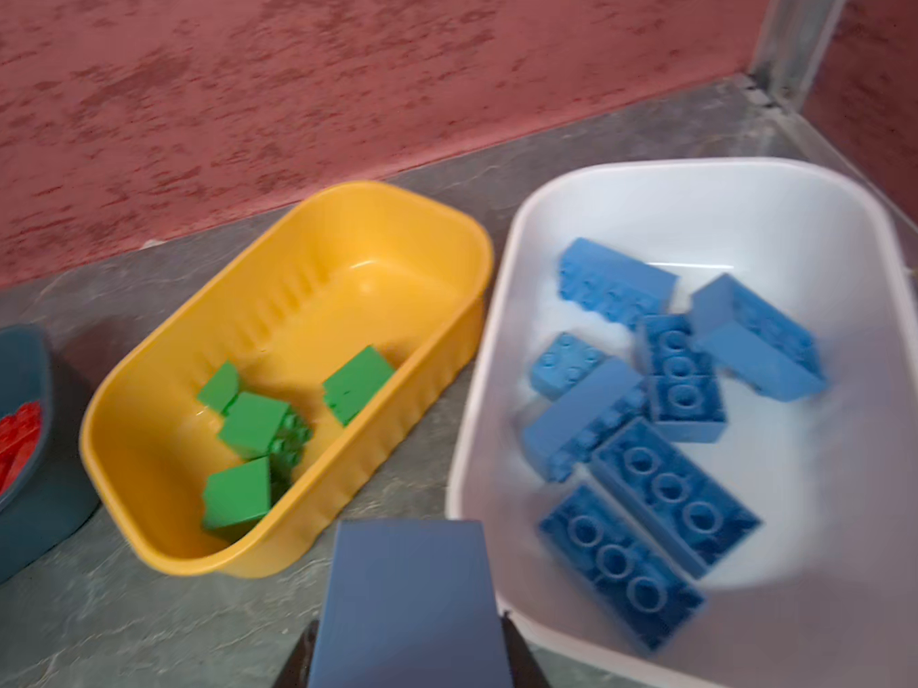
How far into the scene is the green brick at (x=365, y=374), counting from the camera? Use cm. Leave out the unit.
27.3

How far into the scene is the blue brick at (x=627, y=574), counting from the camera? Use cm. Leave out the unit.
19.2

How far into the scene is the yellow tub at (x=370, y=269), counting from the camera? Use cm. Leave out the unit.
36.0

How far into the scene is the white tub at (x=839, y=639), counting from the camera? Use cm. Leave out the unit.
17.4

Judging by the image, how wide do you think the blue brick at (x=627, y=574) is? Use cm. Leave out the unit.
2.8

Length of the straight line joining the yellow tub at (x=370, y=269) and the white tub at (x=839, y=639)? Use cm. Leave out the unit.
32.1

